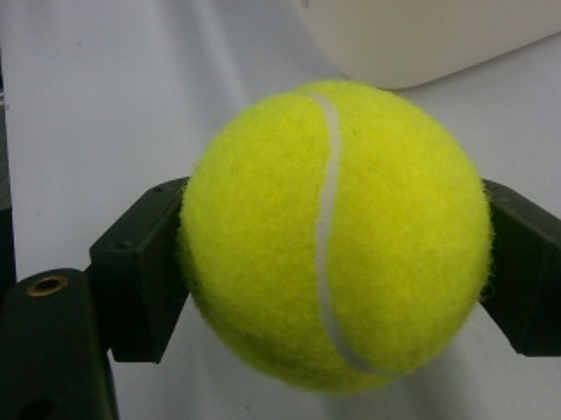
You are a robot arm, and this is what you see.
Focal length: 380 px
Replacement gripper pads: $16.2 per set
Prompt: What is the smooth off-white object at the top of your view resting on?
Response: It is resting on a white surface that looks covered with cloth.

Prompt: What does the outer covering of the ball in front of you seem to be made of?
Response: It seems to be made of fuzzy felt.

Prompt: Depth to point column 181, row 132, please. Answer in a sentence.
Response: Point column 181, row 132 lies at roughly 0.164 metres from the camera.

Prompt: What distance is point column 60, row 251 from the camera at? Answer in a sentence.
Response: From where the picture was taken, point column 60, row 251 is about 0.150 metres away.

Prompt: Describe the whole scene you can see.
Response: A bright yellow tennis ball with a pale curved seam sits between my two black gripper fingers. Behind it is a white, slightly wrinkled surface, with part of a smooth off-white object at the top.

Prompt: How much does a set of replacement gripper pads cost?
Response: A set of replacement gripper pads costs $16.2.

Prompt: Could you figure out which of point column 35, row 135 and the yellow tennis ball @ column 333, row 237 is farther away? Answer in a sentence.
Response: Comparing the yellow tennis ball @ column 333, row 237 and point column 35, row 135, the more distant object is point column 35, row 135.

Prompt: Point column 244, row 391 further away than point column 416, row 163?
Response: Yep

